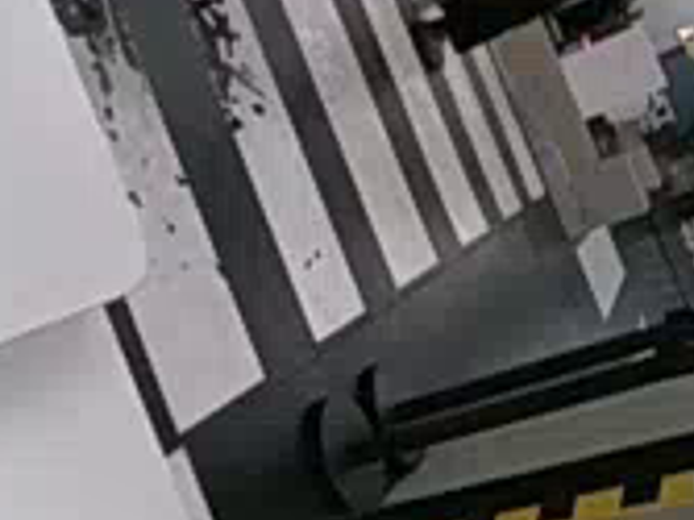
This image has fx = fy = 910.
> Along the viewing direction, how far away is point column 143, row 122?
I'd estimate 2.033 m.
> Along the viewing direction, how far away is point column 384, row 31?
I'd estimate 4.097 m.
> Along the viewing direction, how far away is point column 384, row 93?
I'd estimate 3.761 m.
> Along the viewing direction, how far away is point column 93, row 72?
I'd estimate 1.912 m.
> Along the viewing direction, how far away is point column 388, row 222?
I'd estimate 3.266 m.
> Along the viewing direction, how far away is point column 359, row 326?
I'd estimate 2.736 m.
